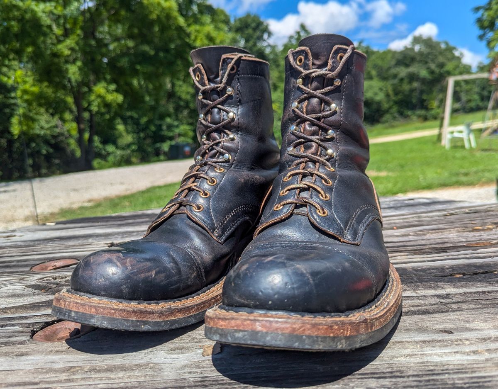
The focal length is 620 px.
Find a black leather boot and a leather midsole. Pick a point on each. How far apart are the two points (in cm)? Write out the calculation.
Black leather boot: pixel (315, 223), depth ≈ 48.3 cm
Leather midsole: pixel (313, 321), depth ≈ 39.6 cm
Gap in the image plane ≈ 5.9 cm
Depth gap = 48.3 - 39.6 = 8.7 cm
Straight-line distance = √(gap in the image plane² + depth gap²) = √(5.9² + 8.7²) = 10.5 cm
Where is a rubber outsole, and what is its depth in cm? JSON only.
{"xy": [309, 324], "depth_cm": 39.4}
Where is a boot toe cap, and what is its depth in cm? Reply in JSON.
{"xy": [300, 281], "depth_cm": 41.2}
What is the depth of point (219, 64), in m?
0.570
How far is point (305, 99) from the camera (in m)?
0.543
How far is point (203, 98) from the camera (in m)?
0.591
